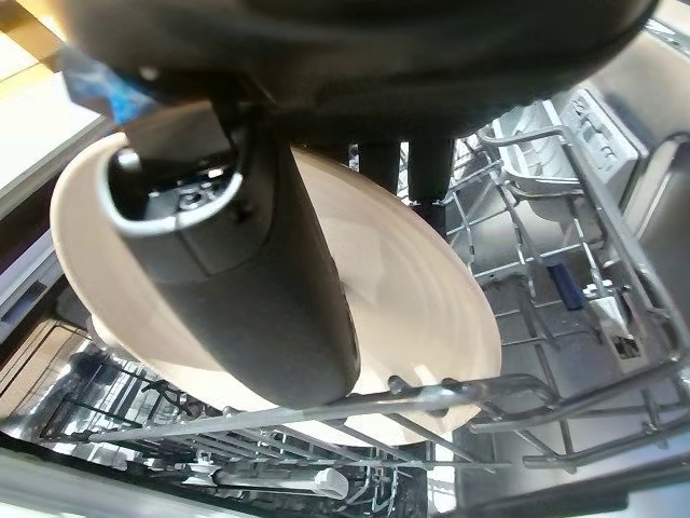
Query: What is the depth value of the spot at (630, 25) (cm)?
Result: Approximately 4.6 centimetres.
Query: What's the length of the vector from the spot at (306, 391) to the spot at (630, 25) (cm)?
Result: Approximately 9.6 centimetres.
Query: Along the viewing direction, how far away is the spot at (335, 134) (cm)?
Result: Approximately 6.5 centimetres.
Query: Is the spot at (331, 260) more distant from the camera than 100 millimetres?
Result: No.
